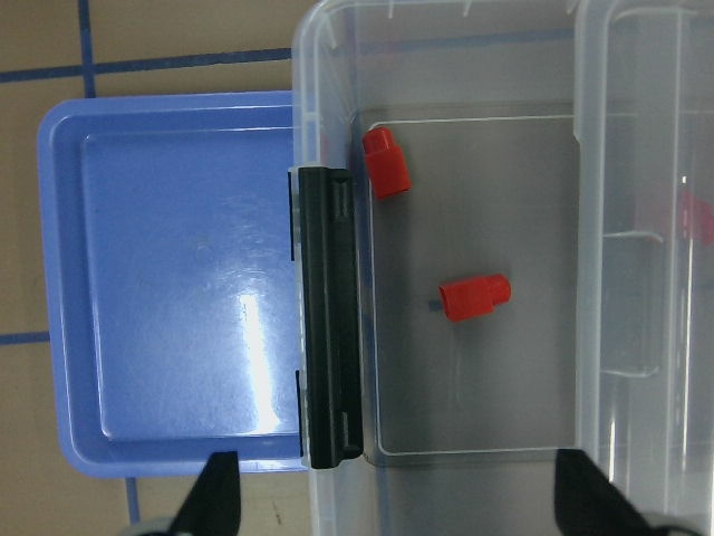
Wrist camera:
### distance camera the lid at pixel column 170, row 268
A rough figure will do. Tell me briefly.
0.47 m or so.

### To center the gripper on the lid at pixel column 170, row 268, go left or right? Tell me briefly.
Going by the photo, left.

